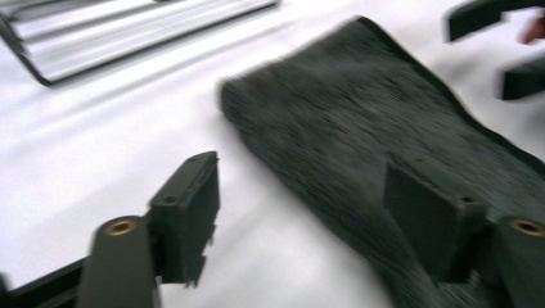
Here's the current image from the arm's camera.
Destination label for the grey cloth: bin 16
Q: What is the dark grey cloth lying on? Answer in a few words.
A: A white surface
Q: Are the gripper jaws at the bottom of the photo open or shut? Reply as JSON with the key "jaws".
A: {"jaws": "open"}
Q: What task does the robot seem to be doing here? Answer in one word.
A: Folding
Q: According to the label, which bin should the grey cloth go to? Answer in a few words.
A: Bin 16
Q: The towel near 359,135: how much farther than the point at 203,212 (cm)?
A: 8.7cm, approximately.
